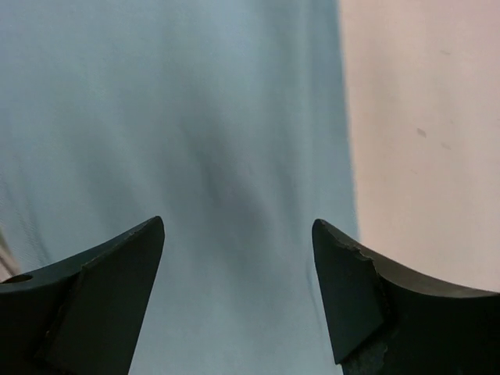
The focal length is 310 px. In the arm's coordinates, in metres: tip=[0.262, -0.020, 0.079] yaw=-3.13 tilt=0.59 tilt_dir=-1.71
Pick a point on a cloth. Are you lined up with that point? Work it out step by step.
Cloth: pixel (191, 112)
Going straight down, the gripper lands at: (231, 186)
Error right in the picture ~ -0.025 m
Error up in the picture ~ 0.050 m
Picture right, in the arm's axes = (cos(yaw), sin(yaw)) = (cos(-3.13), sin(-3.13)) = (-1.000, -0.012)
Picture up, in the arm's axes = (-sin(yaw), cos(yaw)) = (0.012, -1.000)
Move = error right * picture right + error up * picture up = -0.025 * (-1.000, -0.012) + 0.050 * (0.012, -1.000) = (0.026, -0.050) m
New position = tip + move = (0.262, -0.020) + (0.026, -0.050) = (0.288, -0.070) m
Distance to move = sqrt(0.026**2 + (-0.050)**2) = 0.056 m
Lined up (within 0.02 m)? 0.056 >= 0.02, so no
